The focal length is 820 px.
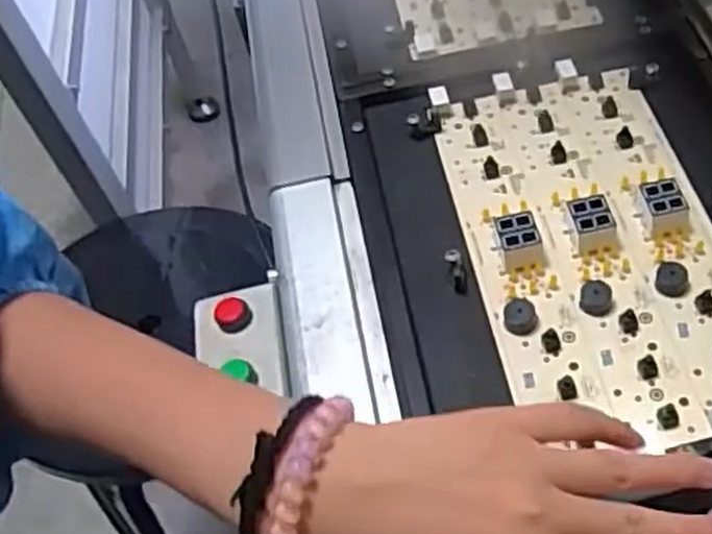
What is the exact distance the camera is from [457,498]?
0.289m

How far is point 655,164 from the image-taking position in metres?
0.462

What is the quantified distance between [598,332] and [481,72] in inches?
8.07

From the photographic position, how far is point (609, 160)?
1.545 feet

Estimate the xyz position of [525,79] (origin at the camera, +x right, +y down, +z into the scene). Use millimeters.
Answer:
(110, -118, 518)

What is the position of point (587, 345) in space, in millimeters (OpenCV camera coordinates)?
(117, 39, 396)

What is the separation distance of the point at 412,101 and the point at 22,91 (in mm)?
499

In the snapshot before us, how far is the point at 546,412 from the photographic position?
12.33 inches

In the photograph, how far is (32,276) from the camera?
0.443 meters

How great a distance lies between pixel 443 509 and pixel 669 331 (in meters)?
0.170

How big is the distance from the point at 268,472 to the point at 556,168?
10.28 inches

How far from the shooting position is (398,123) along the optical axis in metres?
0.525

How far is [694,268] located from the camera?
1.339 ft

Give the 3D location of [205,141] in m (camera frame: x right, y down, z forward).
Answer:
(-0.278, -0.246, 1.751)

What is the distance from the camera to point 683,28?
0.514 metres

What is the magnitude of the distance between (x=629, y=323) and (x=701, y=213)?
8.6 centimetres

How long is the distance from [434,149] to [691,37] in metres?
0.185

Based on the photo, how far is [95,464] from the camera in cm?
77.7
